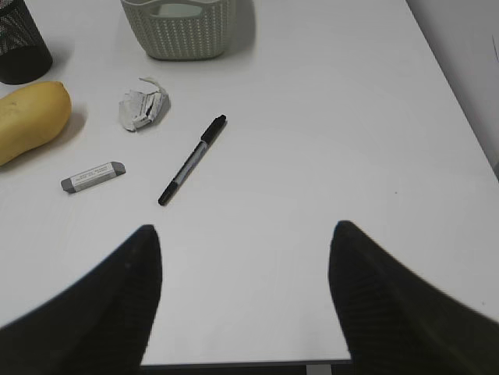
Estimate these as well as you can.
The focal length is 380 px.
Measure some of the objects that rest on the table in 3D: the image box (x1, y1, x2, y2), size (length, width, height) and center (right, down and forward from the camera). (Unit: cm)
1. crumpled white paper: [119, 77, 168, 132], [6.3, 4.7, 2.4], [-13.0, -9.7, 46.5] cm

